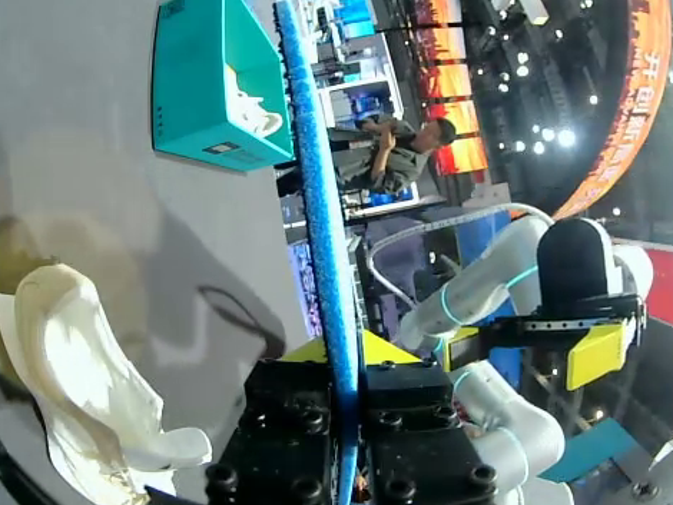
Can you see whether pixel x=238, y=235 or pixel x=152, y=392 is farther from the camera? pixel x=238, y=235
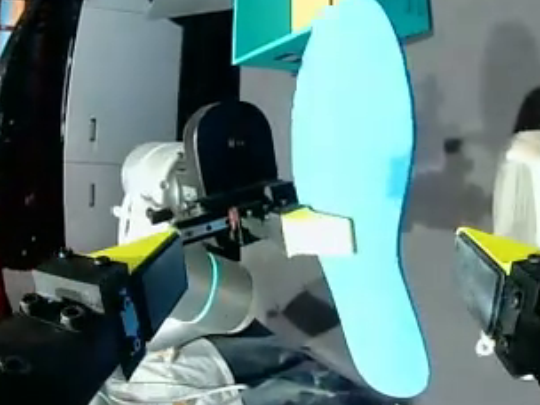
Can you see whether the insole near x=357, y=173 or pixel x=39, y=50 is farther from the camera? pixel x=39, y=50
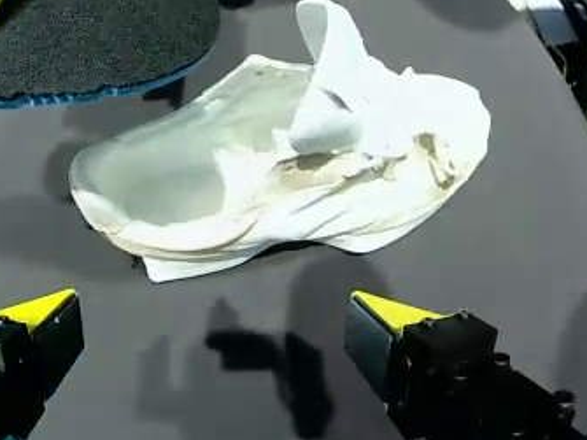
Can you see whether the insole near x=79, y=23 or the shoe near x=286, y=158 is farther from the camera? the shoe
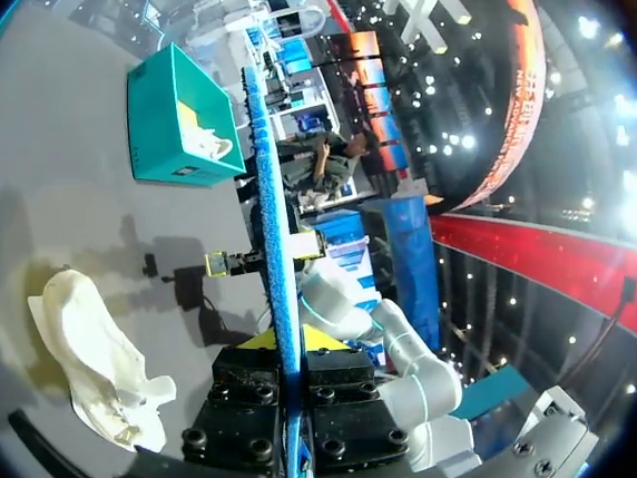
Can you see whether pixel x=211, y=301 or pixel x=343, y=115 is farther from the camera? pixel x=343, y=115
